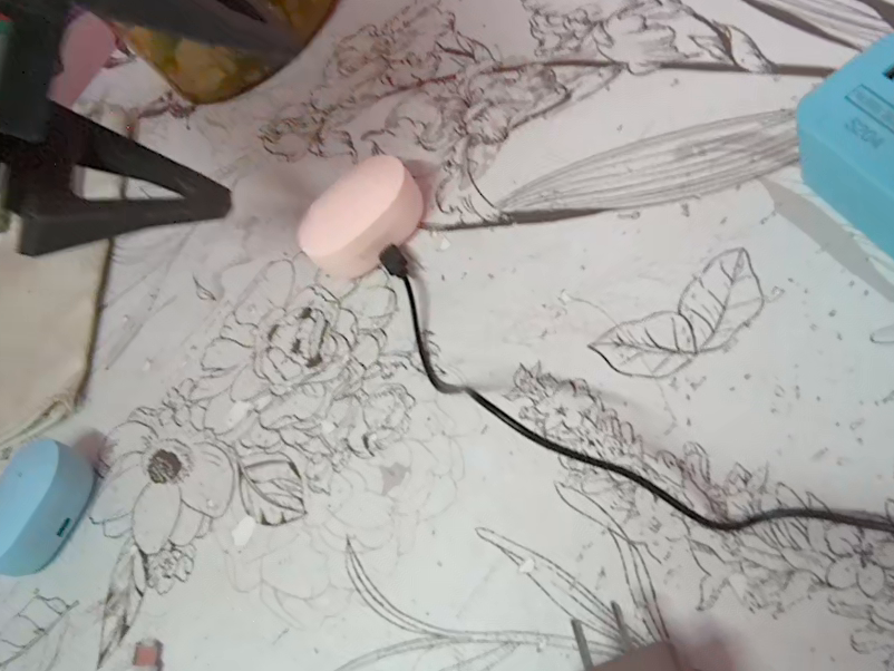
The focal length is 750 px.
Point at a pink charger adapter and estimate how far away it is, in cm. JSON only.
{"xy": [361, 216], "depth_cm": 33.7}
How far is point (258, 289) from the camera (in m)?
0.383
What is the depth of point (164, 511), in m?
0.336
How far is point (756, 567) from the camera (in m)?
0.225
